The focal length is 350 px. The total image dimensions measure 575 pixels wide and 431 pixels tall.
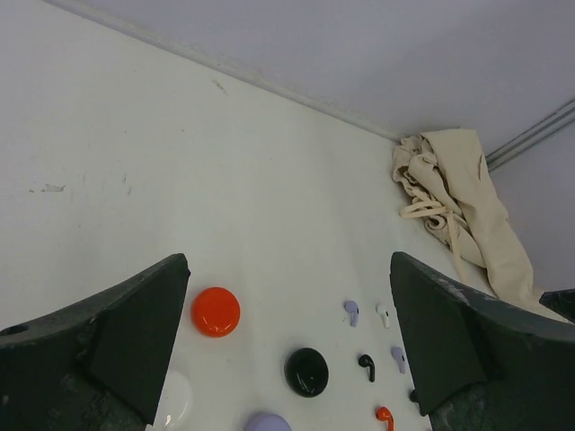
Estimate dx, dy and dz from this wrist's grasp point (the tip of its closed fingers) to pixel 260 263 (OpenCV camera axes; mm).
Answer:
(-36, 39, 269)

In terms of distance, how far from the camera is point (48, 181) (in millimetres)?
327

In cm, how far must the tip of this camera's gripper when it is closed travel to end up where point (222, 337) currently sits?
23.4

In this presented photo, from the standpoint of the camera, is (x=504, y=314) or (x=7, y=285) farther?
(x=7, y=285)

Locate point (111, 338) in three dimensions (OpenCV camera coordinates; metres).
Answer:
(-0.044, 0.030, 0.085)

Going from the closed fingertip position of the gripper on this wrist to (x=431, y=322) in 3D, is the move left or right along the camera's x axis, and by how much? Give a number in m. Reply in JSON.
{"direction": "right", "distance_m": 0.044}

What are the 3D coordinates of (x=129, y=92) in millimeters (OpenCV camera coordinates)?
(-204, -152, 433)

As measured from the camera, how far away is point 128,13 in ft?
1.506

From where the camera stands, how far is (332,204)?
0.550m

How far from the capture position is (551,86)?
699 mm

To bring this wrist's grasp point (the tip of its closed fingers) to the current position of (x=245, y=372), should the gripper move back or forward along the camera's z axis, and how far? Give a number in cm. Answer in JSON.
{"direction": "forward", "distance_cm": 19.4}

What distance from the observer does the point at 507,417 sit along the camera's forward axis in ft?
0.237

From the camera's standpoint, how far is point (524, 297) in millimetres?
671

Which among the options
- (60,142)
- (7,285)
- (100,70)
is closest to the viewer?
(7,285)

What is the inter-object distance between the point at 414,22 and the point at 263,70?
0.244m

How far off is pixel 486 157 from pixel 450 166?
284 mm

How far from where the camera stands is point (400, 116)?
72.0 cm

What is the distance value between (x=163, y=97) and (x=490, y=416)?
483mm

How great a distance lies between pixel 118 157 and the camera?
38.1 centimetres

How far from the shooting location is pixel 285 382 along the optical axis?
0.361m

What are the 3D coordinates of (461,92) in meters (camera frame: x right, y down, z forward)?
(0.330, -0.239, 0.681)

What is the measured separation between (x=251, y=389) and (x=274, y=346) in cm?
5.1

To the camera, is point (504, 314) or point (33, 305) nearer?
point (504, 314)

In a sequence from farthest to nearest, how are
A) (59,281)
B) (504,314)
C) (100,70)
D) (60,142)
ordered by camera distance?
(100,70) > (60,142) > (59,281) > (504,314)

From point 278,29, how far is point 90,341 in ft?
1.735

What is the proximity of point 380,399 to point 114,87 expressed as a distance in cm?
49.7

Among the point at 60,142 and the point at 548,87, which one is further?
the point at 548,87
